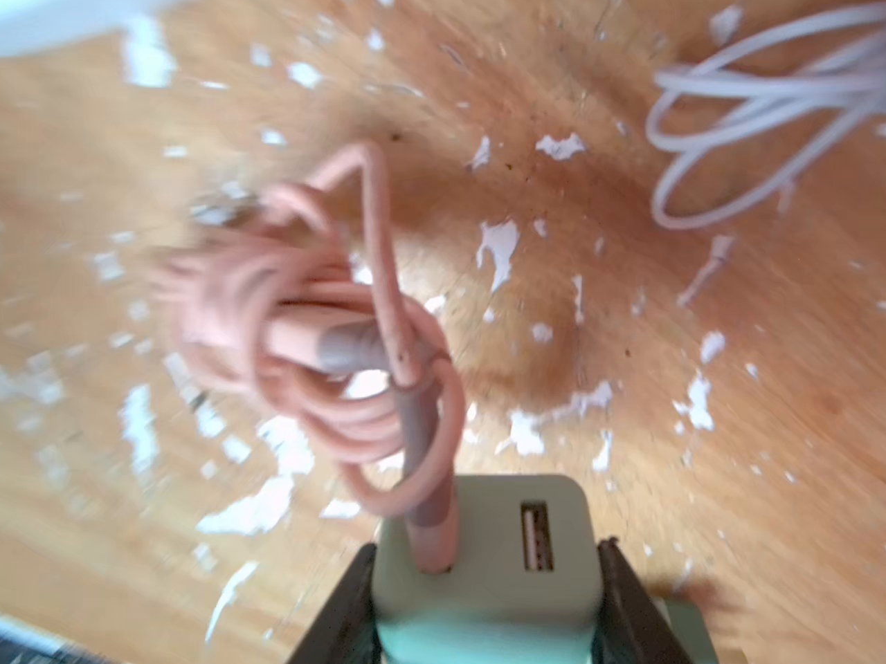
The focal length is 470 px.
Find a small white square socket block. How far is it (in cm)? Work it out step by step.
Position in the image: (487, 629)
Edges: (372, 594), (602, 592)
Size in pixels = √((602 − 372)² + (594 − 592)²) = 230 px
Physical size ≈ 3.8 cm
Distance from the camera = focal length × physical size ÷ size in pixels = 470 × 3.8 ÷ 230 = 7.8 cm
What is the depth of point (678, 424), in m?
0.152
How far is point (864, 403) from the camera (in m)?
0.148
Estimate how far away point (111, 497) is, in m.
0.166
